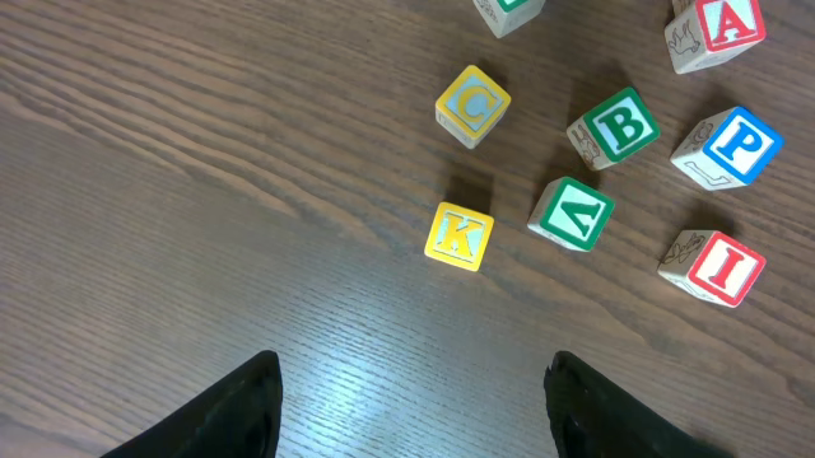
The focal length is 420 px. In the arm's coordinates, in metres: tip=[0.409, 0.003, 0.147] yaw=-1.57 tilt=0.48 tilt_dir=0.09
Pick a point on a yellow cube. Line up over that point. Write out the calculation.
Yellow cube: pixel (474, 102)
Going straight down, the gripper lands at: (421, 292)
Gap right in the picture: about 0.028 m
Gap up in the picture: about 0.104 m
Picture right, in the arm's axes = (cos(yaw), sin(yaw)) = (cos(-1.57), sin(-1.57)) = (0.001, -1.000)
Picture up, in the arm's axes = (-sin(yaw), cos(yaw)) = (1.000, 0.001)
Move = gap right * picture right + gap up * picture up = 0.028 * (0.001, -1.000) + 0.104 * (1.000, 0.001) = (0.104, -0.028) m
New position = tip + move = (0.409, 0.003) + (0.104, -0.028) = (0.513, -0.025) m
Distance to move = sqrt(0.104^2 + (-0.028)^2) = 0.108 m
Lined up to begin with (within 0.02 m)? 0.108 >= 0.02, so no
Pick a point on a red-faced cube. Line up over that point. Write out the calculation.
Red-faced cube: pixel (711, 266)
Going straight down, the gripper lands at: (421, 292)
Gap right in the picture: about 0.148 m
Gap up in the picture: about 0.019 m
Picture right, in the arm's axes = (cos(yaw), sin(yaw)) = (cos(-1.57), sin(-1.57)) = (0.001, -1.000)
Picture up, in the arm's axes = (-sin(yaw), cos(yaw)) = (1.000, 0.001)
Move = gap right * picture right + gap up * picture up = 0.148 * (0.001, -1.000) + 0.019 * (1.000, 0.001) = (0.019, -0.148) m
New position = tip + move = (0.409, 0.003) + (0.019, -0.148) = (0.428, -0.145) m
Distance to move = sqrt(0.019^2 + (-0.148)^2) = 0.149 m
Lined up to begin with (within 0.02 m)? 0.149 >= 0.02, so no
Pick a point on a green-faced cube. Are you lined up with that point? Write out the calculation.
Green-faced cube: pixel (615, 129)
Going straight down, the gripper lands at: (421, 292)
Gap right in the picture: about 0.100 m
Gap up in the picture: about 0.090 m
Picture right, in the arm's axes = (cos(yaw), sin(yaw)) = (cos(-1.57), sin(-1.57)) = (0.001, -1.000)
Picture up, in the arm's axes = (-sin(yaw), cos(yaw)) = (1.000, 0.001)
Move = gap right * picture right + gap up * picture up = 0.100 * (0.001, -1.000) + 0.090 * (1.000, 0.001) = (0.090, -0.100) m
New position = tip + move = (0.409, 0.003) + (0.090, -0.100) = (0.499, -0.097) m
Distance to move = sqrt(0.090^2 + (-0.100)^2) = 0.135 m
Lined up (within 0.02 m)? 0.135 >= 0.02, so no
